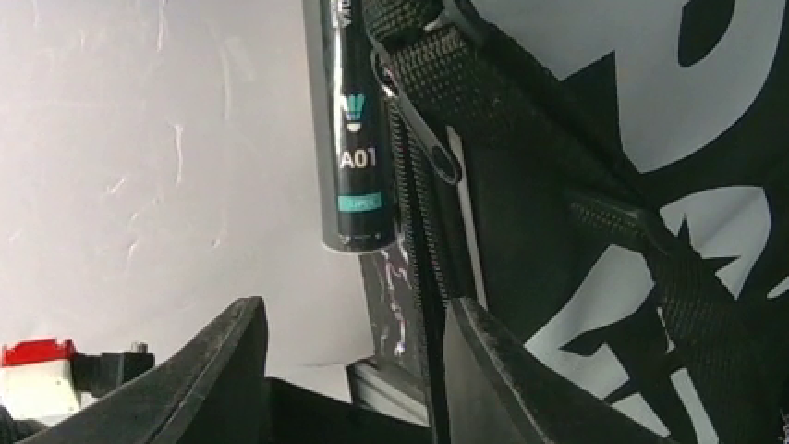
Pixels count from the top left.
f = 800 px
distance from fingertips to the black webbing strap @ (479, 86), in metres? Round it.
0.05 m
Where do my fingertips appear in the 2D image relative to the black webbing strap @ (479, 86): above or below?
below
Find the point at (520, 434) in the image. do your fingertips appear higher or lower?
higher
